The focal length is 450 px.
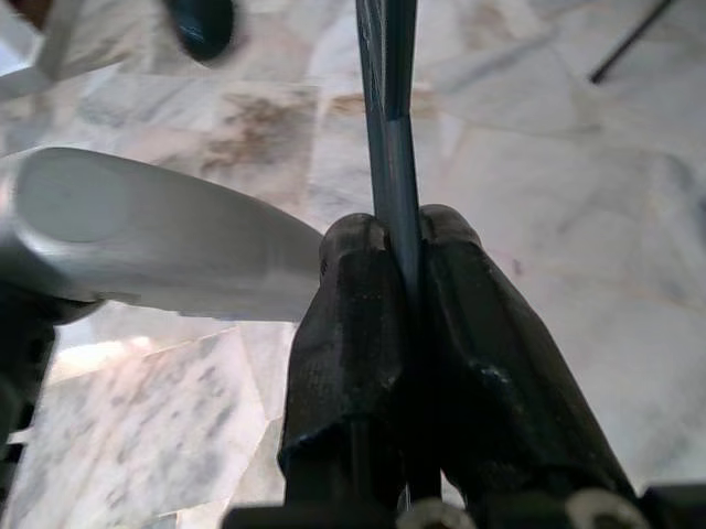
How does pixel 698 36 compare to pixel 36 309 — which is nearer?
pixel 36 309

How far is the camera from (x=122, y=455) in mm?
847

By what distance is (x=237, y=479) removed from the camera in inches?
30.47

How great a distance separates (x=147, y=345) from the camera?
0.941 metres

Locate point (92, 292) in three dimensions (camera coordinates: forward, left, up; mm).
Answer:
(249, 149, -18)

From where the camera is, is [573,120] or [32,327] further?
[573,120]

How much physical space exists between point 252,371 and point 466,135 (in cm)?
68.1

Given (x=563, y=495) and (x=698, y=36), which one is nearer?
(x=563, y=495)

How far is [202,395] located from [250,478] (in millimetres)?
188

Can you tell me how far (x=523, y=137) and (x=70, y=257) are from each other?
0.919 metres

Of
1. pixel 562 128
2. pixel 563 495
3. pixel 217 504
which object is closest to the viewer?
pixel 563 495

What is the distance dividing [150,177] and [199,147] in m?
0.998

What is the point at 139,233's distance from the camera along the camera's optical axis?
9.38 inches

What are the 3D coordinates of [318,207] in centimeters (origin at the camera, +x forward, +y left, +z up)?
(98.7, 8.0, 11.9)

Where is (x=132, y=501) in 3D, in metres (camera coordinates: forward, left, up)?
(0.805, 0.406, -0.441)

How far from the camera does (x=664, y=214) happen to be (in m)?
0.828

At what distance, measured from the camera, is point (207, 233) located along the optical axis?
0.866 feet

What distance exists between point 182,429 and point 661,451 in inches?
31.55

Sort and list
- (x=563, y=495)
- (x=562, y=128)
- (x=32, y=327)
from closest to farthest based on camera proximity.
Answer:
(x=563, y=495) → (x=32, y=327) → (x=562, y=128)

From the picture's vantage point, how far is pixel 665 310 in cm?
78.5

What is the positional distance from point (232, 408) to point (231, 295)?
610 mm

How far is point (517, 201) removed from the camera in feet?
2.913

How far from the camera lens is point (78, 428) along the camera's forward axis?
900 millimetres
